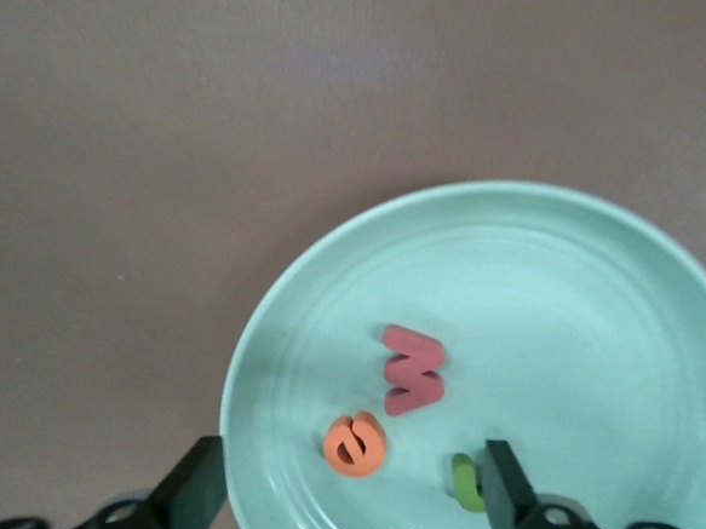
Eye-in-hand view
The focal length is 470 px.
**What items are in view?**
A plate, three small colourful pieces shaped like letters or numbers, and two black gripper fingers.

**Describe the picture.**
A mint-green plate holding small red, orange and green character-shaped pieces sits on a brownish surface, with black gripper fingers at the bottom edge.

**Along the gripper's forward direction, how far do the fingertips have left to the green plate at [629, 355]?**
Approx. 2.2 centimeters

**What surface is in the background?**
A plain brownish-grey surface

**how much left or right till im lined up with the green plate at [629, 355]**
Right: 10.6 centimeters

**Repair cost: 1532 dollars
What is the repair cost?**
1532 dollars

